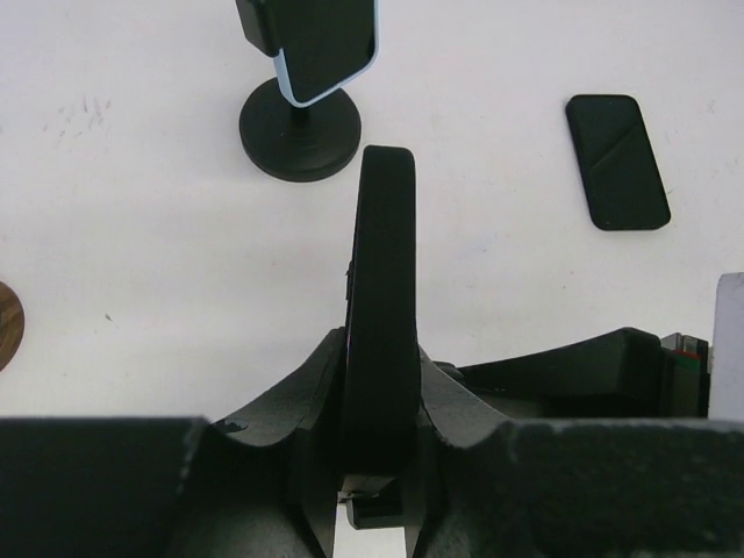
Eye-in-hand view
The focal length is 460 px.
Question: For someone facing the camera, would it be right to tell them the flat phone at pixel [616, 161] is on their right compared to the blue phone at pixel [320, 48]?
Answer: no

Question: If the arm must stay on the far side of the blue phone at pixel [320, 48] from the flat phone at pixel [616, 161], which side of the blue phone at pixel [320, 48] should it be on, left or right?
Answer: left

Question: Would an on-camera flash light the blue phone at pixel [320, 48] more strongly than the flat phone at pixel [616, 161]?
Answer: yes

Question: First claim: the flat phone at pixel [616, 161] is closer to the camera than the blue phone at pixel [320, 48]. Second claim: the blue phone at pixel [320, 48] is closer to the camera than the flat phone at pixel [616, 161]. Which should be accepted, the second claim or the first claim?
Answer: the second claim

